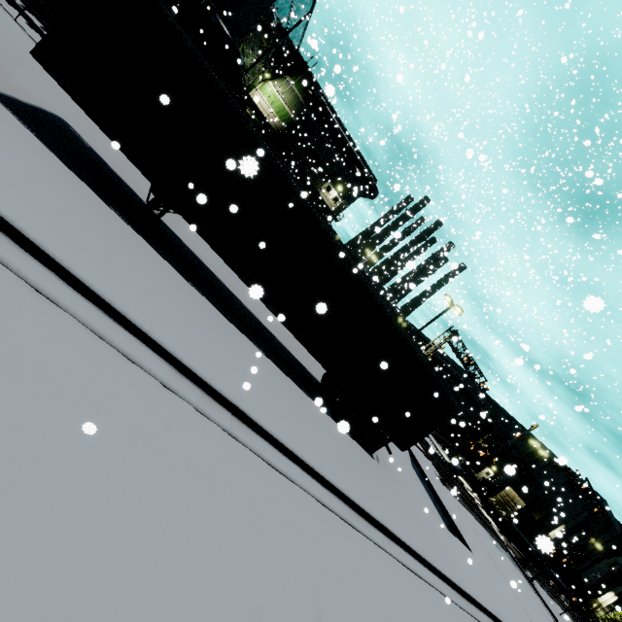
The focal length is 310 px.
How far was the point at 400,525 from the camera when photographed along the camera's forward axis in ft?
27.6

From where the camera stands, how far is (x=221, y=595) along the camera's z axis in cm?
318

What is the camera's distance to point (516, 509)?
36156 mm

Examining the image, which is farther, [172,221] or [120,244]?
[172,221]

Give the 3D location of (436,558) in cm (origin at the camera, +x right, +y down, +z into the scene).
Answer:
(368, 724, 910)

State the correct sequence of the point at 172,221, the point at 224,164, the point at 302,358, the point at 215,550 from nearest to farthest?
the point at 215,550
the point at 224,164
the point at 172,221
the point at 302,358

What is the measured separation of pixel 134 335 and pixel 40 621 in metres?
3.19

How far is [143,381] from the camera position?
14.1 feet

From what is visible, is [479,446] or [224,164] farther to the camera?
[479,446]

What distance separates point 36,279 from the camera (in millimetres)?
3809

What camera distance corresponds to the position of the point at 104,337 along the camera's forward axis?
13.6 feet

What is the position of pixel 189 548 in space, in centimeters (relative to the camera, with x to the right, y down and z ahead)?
(-126, 246, 322)

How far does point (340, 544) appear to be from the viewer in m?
5.73

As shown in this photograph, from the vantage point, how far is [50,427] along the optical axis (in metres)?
2.88

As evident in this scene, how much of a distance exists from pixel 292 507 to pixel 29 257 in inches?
209

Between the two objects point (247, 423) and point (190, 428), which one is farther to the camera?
point (247, 423)

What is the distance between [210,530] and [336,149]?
39825mm

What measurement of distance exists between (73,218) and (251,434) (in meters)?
4.66

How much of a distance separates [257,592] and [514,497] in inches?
1807

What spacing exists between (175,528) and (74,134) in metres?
10.6

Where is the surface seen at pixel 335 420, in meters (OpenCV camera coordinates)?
(0.87, 3.85, 10.95)

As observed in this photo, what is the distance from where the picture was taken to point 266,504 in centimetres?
474

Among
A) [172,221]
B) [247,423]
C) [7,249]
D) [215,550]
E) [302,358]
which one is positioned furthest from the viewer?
[302,358]
